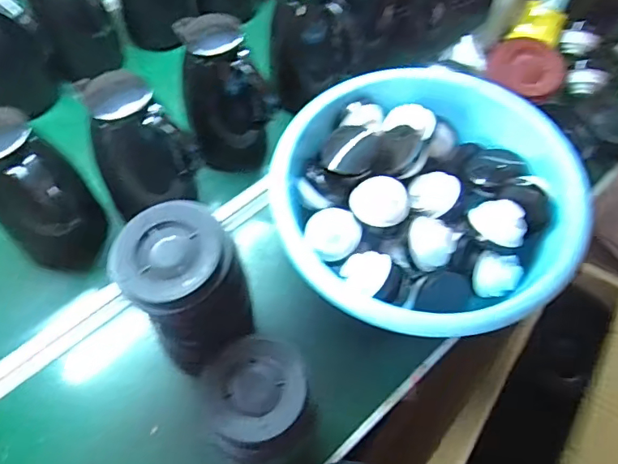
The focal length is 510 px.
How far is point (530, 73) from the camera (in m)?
0.851
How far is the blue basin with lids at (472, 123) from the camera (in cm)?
68.2
